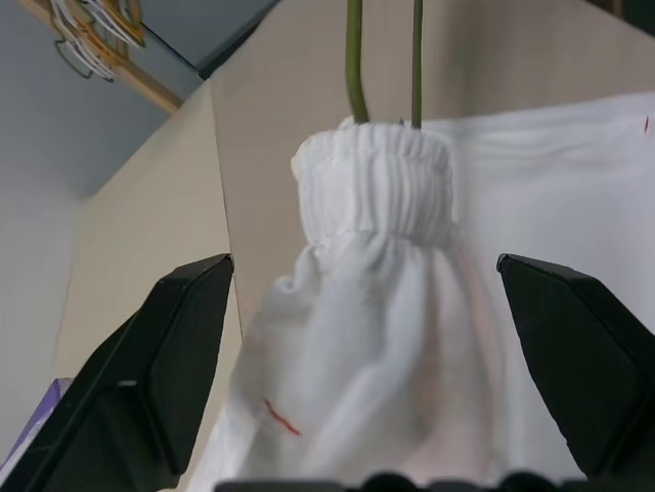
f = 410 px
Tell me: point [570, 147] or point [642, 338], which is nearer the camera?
point [642, 338]
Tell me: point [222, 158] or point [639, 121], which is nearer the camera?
point [639, 121]
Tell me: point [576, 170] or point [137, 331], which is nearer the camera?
point [137, 331]
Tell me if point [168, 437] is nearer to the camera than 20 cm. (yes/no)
Yes.
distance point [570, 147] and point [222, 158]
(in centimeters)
41.6
